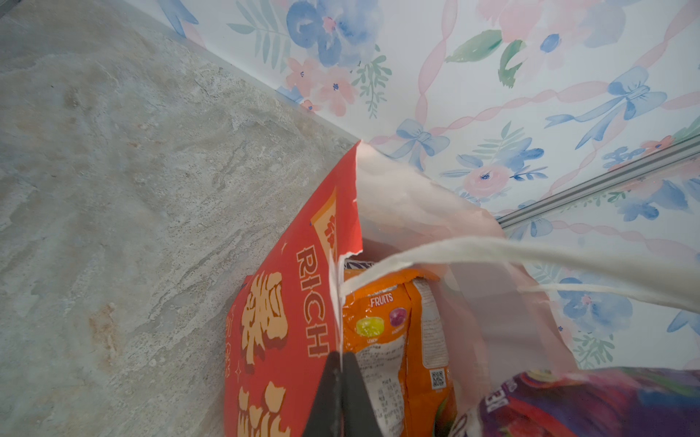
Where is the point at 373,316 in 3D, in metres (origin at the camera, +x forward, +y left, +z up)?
(0.152, -0.018, -0.053)

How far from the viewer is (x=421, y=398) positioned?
167 mm

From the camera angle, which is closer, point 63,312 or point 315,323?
point 315,323

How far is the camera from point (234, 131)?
15.27 inches

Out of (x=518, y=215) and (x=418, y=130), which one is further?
(x=518, y=215)

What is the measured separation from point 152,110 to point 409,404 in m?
0.428

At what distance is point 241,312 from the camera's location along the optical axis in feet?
0.617

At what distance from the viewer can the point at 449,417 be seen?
177 millimetres

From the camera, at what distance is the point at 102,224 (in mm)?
257

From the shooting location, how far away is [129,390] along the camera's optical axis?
225 millimetres

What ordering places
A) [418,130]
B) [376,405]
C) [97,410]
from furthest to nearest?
[418,130], [97,410], [376,405]

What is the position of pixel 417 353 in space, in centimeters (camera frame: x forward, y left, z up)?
(17.1, -5.1, -8.5)

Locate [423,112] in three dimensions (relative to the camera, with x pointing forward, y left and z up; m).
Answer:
(0.539, -0.174, 0.231)

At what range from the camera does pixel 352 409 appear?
65mm

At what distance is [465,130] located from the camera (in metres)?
0.577

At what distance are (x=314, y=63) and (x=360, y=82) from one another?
0.094 metres

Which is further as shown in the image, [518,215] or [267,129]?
[518,215]

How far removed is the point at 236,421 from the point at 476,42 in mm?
580

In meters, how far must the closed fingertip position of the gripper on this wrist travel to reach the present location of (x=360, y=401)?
0.027

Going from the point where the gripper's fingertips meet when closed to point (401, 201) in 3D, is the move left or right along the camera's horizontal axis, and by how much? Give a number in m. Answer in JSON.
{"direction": "right", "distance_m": 0.040}

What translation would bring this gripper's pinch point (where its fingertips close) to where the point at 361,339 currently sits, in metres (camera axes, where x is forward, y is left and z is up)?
(0.052, -0.011, -0.013)

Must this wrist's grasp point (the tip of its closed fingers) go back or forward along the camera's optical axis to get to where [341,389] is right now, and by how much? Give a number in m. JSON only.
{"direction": "back", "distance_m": 0.021}

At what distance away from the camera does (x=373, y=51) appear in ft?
1.430

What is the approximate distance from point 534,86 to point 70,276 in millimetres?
751

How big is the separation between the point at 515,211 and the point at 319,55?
0.795m

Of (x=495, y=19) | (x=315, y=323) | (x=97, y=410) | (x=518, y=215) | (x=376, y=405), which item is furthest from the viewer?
(x=518, y=215)

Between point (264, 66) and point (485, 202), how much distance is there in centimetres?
74.0
